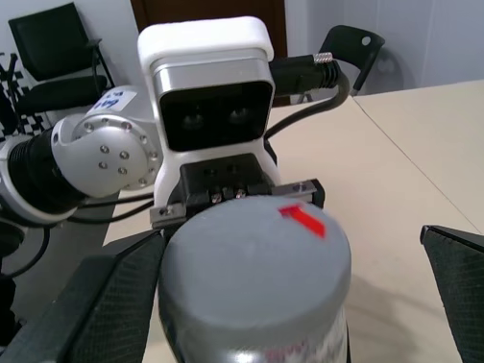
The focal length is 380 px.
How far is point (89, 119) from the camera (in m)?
0.215
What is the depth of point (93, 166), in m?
0.224
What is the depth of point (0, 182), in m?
0.239
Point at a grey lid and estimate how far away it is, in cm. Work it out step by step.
Position in the image: (250, 277)
Opposite edges: (164, 259), (348, 281)
Apparent size = √((348 − 164)² + (281 − 259)²) = 185 px
Actual size ≈ 4.6 cm
Distance = focal length × actual size / apparent size = 380 × 4.6 / 185 = 9.4 cm
